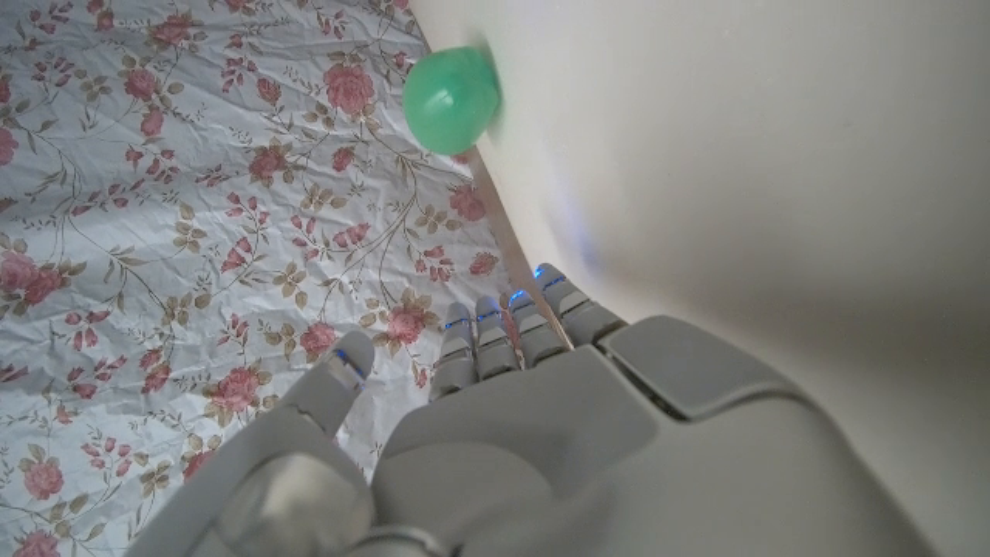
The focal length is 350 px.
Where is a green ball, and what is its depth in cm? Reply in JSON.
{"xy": [452, 84], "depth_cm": 23.8}
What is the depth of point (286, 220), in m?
0.529
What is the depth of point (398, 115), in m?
0.581
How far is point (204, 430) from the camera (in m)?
0.461
